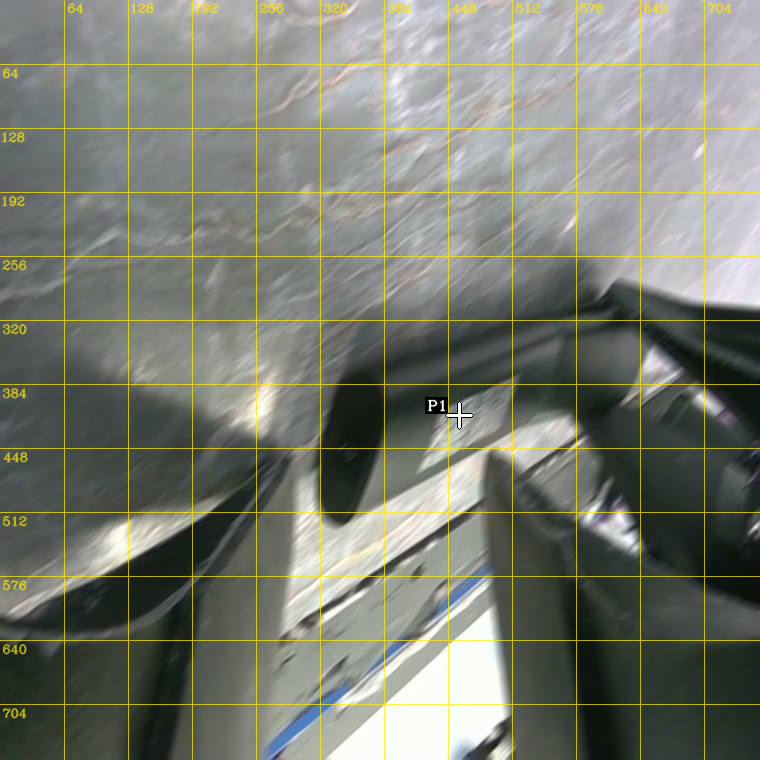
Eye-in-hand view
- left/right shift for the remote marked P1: Right 0.7 inches.
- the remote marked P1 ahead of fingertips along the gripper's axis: 0.9 inches.
